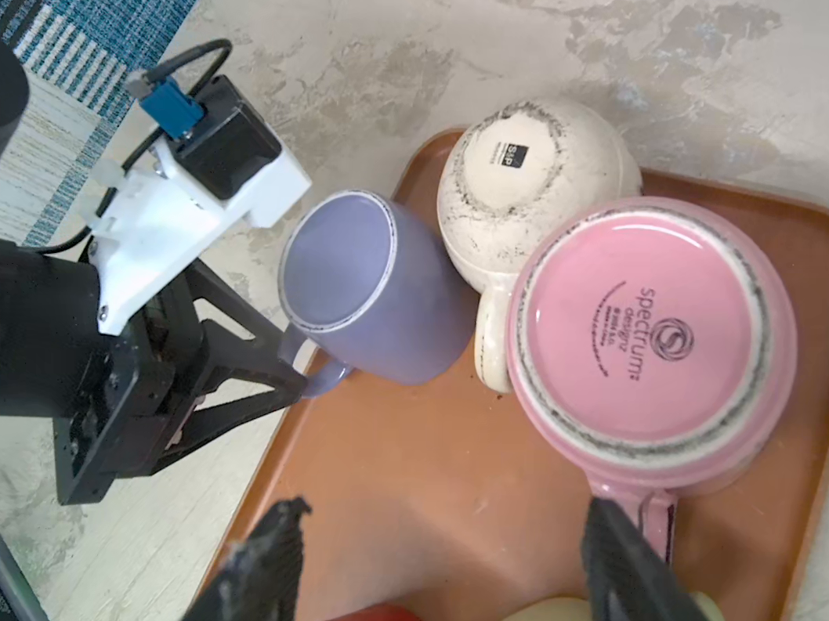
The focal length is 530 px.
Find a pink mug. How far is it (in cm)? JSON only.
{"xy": [645, 325], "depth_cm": 16.4}
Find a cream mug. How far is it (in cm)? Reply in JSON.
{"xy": [531, 162], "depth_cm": 23.3}
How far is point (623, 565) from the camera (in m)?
0.077
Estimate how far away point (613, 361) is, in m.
0.164
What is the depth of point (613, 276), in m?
0.172
